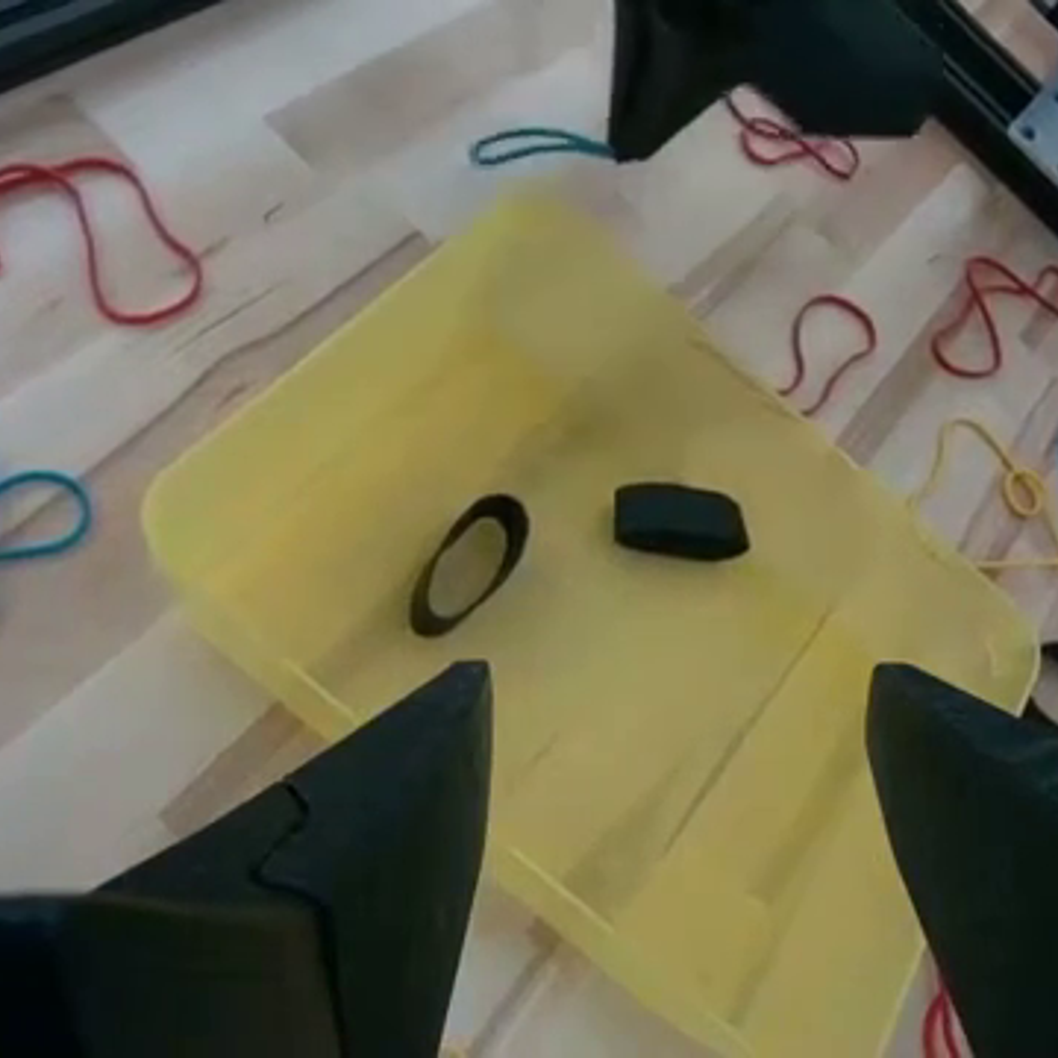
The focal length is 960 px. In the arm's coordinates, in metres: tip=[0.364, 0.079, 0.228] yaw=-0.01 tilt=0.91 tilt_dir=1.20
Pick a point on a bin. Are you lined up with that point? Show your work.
Bin: at (239, 515)
Spot straight below the gripper: (336, 911)
Offset right in the picture ≈ -0.048 m
Offset up in the picture ≈ 0.121 m
Picture right, in the arm's axes = (cos(yaw), sin(yaw)) = (cos(-0.01), sin(-0.01)) = (1.000, -0.010)
Picture up, in the arm's axes = (-sin(yaw), cos(yaw)) = (0.010, 1.000)
Move = offset right × picture right + offset up × picture up = -0.048 × (1.000, -0.010) + 0.121 × (0.010, 1.000) = (-0.047, 0.121) m
Goal = tip + move = (0.364, 0.079) + (-0.047, 0.121) = (0.317, 0.200) m
Distance to move = √((-0.047)² + 0.121²) = 0.130 m
Lined up (within 0.02 m)? 0.130 ≥ 0.02, so no
